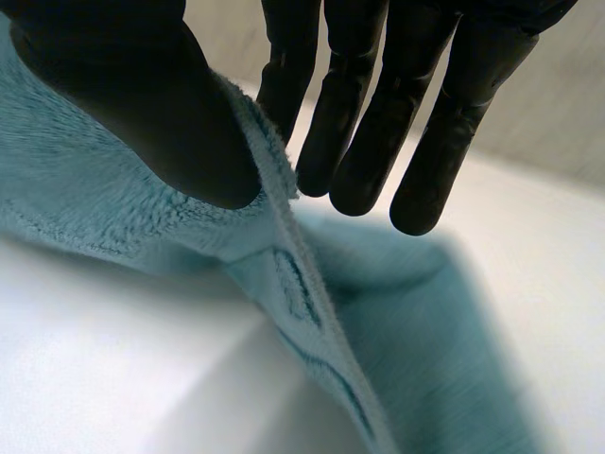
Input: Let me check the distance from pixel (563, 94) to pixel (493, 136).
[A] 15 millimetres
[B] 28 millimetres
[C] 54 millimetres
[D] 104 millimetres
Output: [D] 104 millimetres
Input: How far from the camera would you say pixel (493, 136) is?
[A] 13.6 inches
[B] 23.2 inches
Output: [B] 23.2 inches
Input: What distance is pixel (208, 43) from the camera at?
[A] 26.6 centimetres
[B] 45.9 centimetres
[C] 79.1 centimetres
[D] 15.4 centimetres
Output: [C] 79.1 centimetres
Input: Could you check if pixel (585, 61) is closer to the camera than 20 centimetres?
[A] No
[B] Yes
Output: [A] No
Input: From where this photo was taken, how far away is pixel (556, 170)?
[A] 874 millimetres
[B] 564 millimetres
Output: [B] 564 millimetres
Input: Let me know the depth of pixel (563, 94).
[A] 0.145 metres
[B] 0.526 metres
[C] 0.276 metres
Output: [B] 0.526 metres
